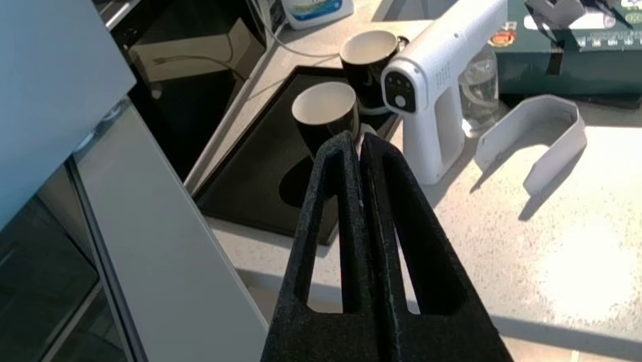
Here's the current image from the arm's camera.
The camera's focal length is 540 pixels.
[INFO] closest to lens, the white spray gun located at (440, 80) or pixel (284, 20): the white spray gun located at (440, 80)
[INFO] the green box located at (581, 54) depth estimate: 27.8 inches
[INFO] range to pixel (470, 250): 25.1 inches
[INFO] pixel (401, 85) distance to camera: 24.5 inches
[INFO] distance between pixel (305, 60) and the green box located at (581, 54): 19.1 inches
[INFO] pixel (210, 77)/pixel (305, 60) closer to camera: pixel (210, 77)
